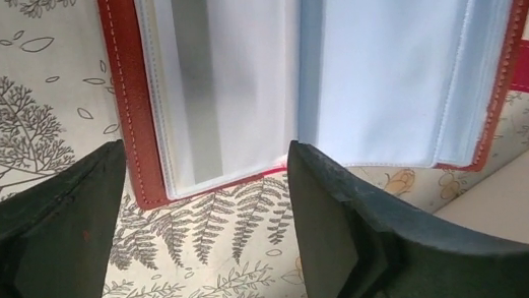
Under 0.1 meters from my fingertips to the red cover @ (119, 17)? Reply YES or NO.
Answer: YES.
